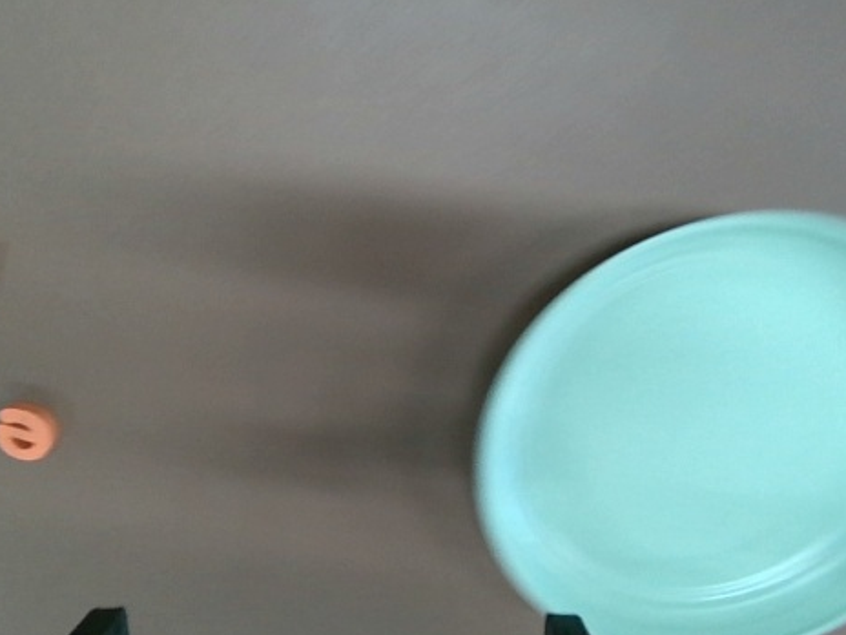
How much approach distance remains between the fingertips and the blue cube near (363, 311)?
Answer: I'd need a view that shows the blue cube, and this one doesn't.
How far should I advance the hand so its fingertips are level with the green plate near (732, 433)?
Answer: ~13.7 cm
